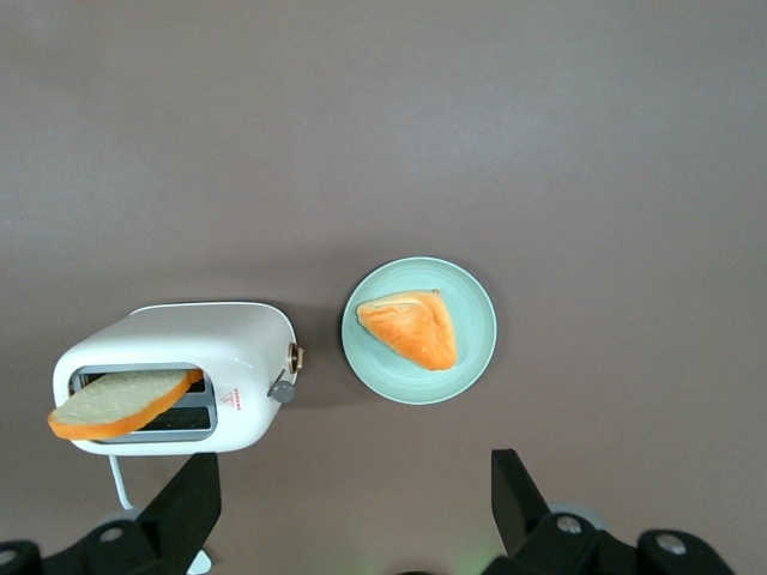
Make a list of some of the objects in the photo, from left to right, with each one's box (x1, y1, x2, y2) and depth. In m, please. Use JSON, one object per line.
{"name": "bread slice", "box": [48, 369, 203, 441], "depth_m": 0.426}
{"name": "white toaster", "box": [53, 302, 303, 456], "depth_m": 0.475}
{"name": "light green plate", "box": [342, 256, 497, 405], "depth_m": 0.631}
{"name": "bread slice", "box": [357, 290, 458, 370], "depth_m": 0.581}

